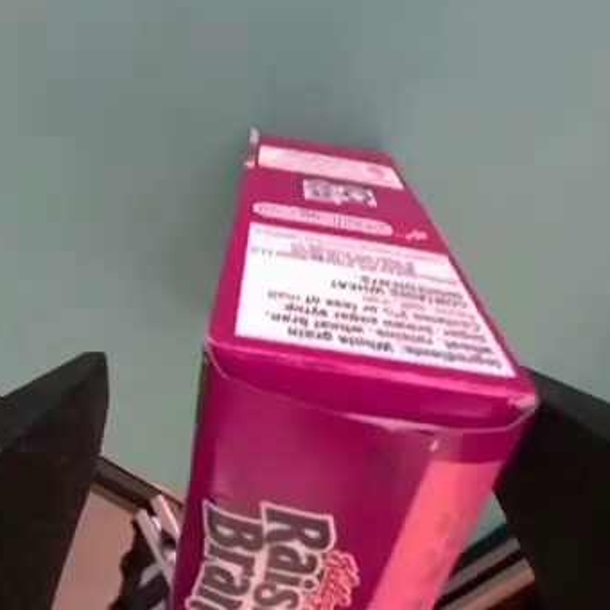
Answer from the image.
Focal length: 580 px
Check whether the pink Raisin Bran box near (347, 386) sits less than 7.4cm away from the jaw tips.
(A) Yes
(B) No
(A) Yes
